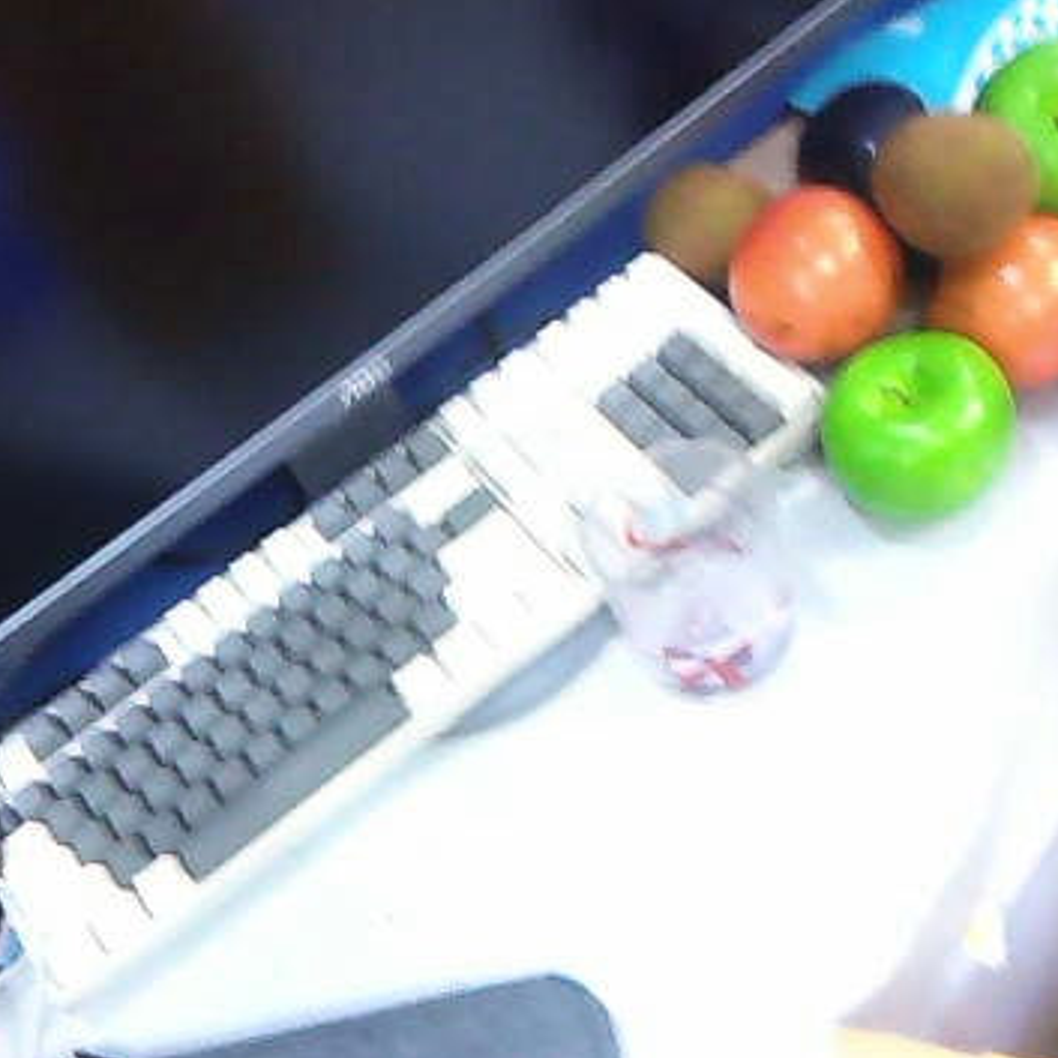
> Sliding the camera sideways to get the green apple @ (x=921, y=409) out of the shot quickest, which way should it move, left or right?
left
> Panning which way, left or right, would bring the green apple @ (x=921, y=409) through the centre of the view before it exits?
right
